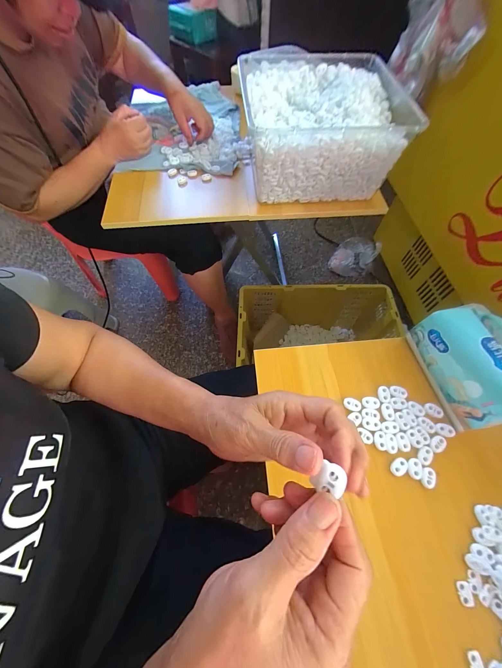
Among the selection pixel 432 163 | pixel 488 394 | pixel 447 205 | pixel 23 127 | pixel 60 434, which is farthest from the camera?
pixel 447 205

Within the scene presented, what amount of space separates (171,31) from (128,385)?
6.248 feet

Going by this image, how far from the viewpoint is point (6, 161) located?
1.510 ft

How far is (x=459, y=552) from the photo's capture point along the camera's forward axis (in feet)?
0.863

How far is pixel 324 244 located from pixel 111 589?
1246mm

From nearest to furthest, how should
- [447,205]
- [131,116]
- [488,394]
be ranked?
[488,394]
[131,116]
[447,205]

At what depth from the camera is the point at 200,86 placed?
731mm

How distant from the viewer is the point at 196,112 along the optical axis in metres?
0.553

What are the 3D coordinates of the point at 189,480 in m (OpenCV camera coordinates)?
(-0.113, 0.270, 0.454)

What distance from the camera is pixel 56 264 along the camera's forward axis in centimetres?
113.0

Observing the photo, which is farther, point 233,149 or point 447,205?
point 447,205

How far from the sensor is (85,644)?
253 mm

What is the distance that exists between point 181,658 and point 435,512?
28.7 centimetres

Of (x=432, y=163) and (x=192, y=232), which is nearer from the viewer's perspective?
(x=192, y=232)

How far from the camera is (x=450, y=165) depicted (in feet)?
2.799

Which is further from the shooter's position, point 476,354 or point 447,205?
point 447,205

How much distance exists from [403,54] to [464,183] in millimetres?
458

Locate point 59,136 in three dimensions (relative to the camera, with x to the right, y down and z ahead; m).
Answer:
(-0.408, -0.422, 0.524)

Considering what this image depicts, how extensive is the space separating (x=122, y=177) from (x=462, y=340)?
0.704 meters

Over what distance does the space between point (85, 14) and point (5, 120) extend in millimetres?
302

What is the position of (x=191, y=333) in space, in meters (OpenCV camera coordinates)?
(-0.238, -0.002, 0.979)

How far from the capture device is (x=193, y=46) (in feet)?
4.239

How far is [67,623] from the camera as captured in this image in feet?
0.727
